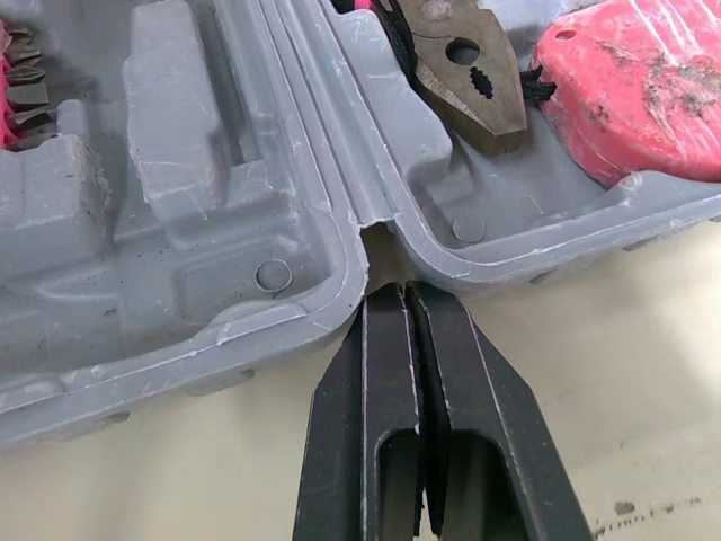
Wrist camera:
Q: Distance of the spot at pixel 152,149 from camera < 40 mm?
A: Nope
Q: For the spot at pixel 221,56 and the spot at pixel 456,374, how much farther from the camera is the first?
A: 60 mm
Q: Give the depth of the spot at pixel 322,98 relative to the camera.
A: 102 mm
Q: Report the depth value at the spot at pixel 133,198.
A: 111 mm
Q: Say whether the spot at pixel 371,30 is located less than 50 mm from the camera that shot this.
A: Nope
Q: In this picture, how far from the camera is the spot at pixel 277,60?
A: 104 mm
